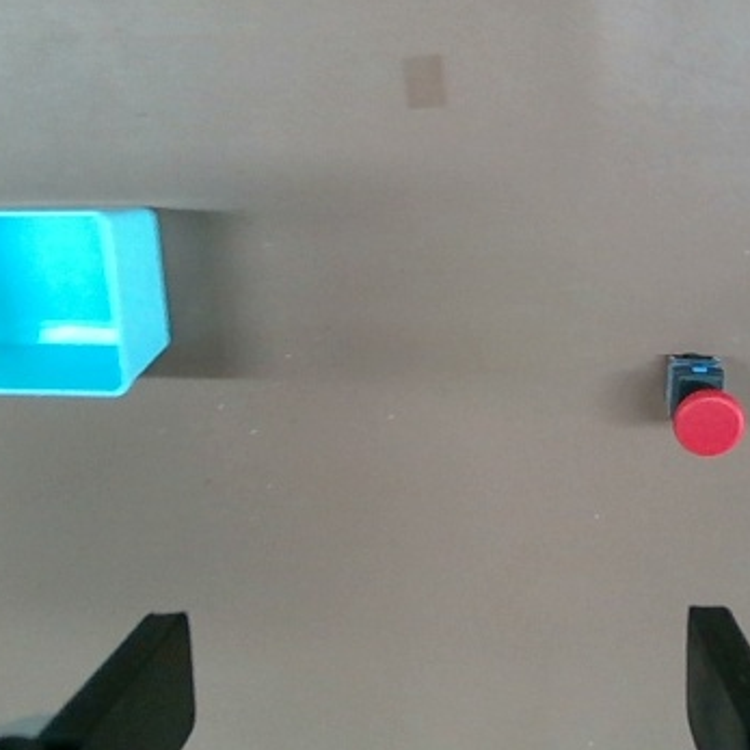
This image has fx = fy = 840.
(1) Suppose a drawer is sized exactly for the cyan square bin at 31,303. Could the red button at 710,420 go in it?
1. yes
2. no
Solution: 1
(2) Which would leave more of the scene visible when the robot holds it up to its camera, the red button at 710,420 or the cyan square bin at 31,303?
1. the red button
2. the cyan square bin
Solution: 1
